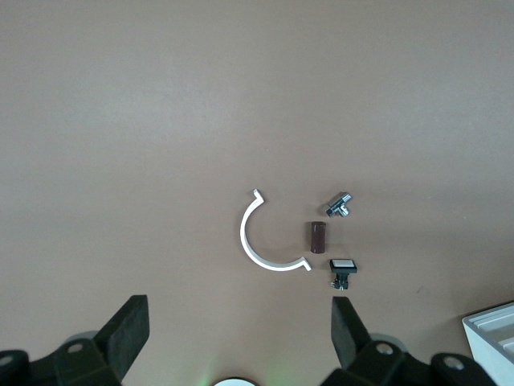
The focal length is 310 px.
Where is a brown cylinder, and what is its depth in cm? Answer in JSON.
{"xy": [318, 227], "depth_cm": 62.2}
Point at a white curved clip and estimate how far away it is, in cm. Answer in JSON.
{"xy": [261, 261], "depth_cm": 64.6}
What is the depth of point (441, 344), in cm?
68.2
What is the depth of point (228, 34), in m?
0.59
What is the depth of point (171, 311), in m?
0.69
